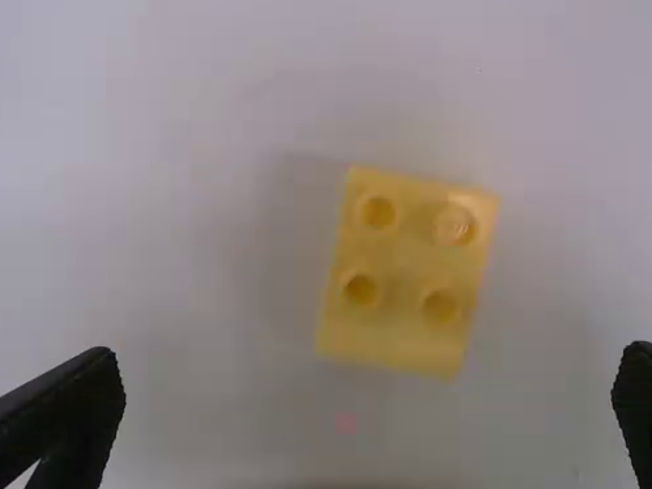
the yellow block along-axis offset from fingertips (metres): 0.02
